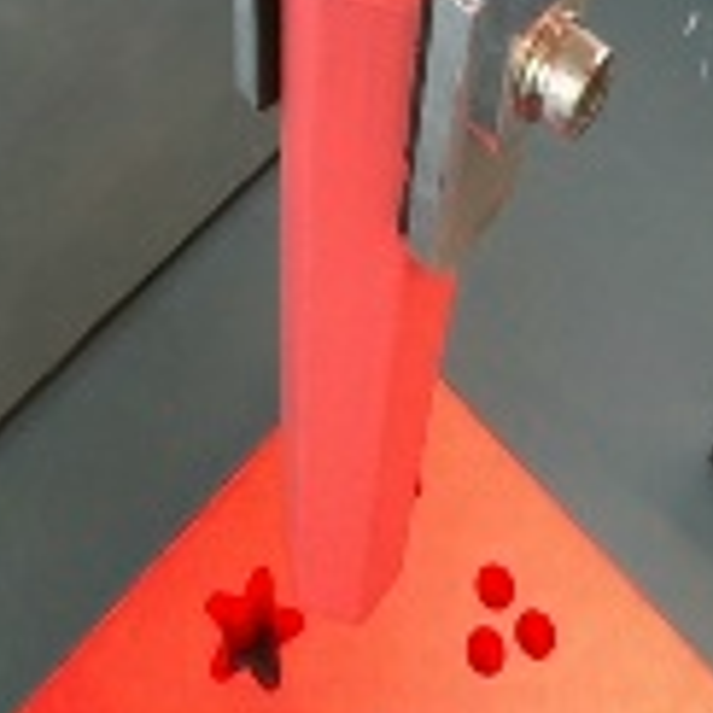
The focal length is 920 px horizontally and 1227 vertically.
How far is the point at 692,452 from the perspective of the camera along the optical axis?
44.0 cm

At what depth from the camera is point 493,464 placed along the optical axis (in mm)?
377

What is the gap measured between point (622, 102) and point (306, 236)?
1.393ft

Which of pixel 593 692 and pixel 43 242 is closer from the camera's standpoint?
pixel 593 692

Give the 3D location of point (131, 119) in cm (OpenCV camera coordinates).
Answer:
(-11.2, -8.8, 44.6)

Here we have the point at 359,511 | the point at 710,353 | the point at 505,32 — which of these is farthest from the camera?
the point at 710,353

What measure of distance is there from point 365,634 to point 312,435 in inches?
6.71

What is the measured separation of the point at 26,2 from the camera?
411 millimetres

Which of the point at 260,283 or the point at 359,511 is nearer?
the point at 359,511

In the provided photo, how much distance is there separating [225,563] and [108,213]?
16.1 centimetres

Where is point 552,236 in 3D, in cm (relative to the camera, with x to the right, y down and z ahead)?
(10.3, -4.8, 49.1)

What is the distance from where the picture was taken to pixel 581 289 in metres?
0.478

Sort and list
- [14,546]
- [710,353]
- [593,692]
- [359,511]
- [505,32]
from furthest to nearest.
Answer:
[710,353] → [14,546] → [593,692] → [359,511] → [505,32]

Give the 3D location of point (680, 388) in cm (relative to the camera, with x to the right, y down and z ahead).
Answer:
(15.8, 1.2, 45.5)

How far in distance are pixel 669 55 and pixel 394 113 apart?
0.471m

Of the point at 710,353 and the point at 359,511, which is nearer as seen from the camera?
the point at 359,511

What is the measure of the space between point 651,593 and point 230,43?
0.941 ft

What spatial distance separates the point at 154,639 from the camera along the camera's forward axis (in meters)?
0.341

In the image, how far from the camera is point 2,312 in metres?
0.419

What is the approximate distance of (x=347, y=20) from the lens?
123mm

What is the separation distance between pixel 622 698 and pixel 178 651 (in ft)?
0.535

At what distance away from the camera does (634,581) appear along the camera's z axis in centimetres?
41.2

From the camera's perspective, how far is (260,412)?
1.441 ft
